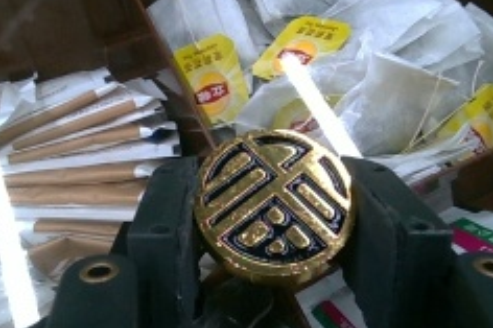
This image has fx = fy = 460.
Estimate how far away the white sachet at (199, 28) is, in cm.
17.8
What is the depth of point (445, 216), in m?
0.161
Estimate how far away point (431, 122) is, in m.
0.148
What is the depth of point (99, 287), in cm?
6.5
